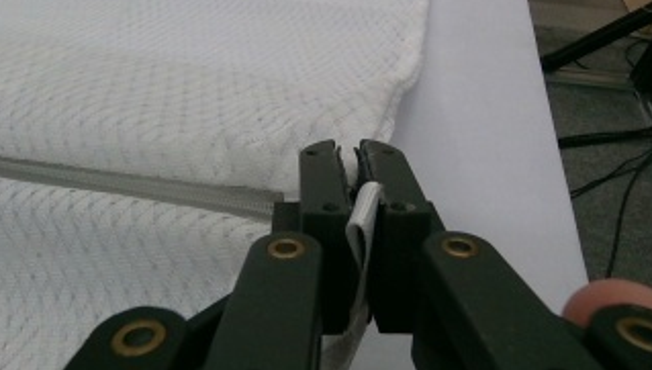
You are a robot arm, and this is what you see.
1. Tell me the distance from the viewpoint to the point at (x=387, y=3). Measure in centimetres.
29.3 centimetres
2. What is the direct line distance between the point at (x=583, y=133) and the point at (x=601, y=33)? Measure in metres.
0.332 metres
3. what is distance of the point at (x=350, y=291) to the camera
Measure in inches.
3.2 inches
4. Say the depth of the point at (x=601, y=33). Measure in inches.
50.7 inches
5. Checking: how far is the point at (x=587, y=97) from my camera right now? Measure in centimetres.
130.6 centimetres
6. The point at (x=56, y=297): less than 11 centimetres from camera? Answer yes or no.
no
